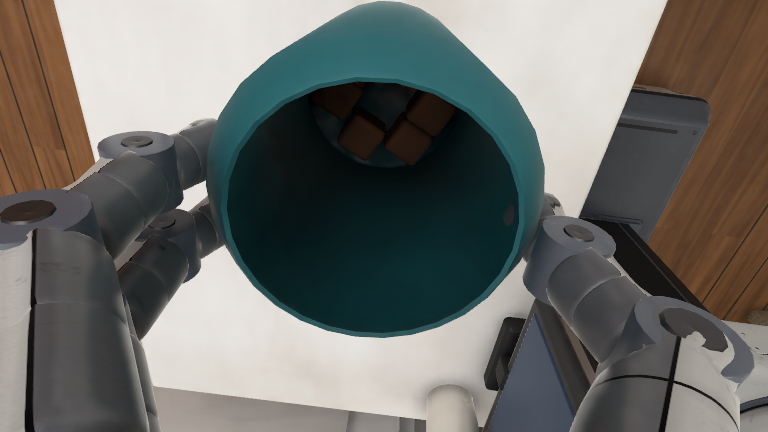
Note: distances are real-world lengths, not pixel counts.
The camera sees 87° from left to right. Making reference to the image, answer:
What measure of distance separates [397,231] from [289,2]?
1.536 ft

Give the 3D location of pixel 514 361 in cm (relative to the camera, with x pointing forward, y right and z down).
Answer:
(71.5, 23.1, 25.8)

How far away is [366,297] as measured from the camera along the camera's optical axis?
0.14 metres

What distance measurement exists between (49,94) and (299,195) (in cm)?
173.9

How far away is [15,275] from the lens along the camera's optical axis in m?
0.06

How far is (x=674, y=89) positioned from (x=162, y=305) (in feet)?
5.27

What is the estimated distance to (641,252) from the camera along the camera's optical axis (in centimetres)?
108.5

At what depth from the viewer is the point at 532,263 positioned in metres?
0.11

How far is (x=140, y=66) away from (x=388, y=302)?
2.003 ft

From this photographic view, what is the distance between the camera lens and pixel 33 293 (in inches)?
2.04

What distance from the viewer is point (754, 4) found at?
1.17 m

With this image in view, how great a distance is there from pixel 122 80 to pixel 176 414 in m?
0.87

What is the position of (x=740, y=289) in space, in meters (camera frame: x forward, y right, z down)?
(1.658, 1.466, 0.302)

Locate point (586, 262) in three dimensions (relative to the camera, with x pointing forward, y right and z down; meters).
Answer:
(0.095, 0.048, 0.011)

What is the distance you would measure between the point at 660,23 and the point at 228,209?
150.6 centimetres

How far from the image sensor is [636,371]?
68 mm

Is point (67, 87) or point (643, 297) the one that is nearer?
point (643, 297)

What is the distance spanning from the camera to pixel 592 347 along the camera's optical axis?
0.289ft

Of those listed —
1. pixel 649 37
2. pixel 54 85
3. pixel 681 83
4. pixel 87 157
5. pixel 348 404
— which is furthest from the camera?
pixel 87 157

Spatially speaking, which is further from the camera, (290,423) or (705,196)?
(705,196)

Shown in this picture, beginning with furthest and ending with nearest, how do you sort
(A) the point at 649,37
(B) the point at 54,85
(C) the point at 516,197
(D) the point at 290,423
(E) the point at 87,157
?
(E) the point at 87,157 → (B) the point at 54,85 → (D) the point at 290,423 → (A) the point at 649,37 → (C) the point at 516,197

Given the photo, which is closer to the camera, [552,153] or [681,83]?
[552,153]

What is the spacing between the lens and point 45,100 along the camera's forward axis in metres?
1.43
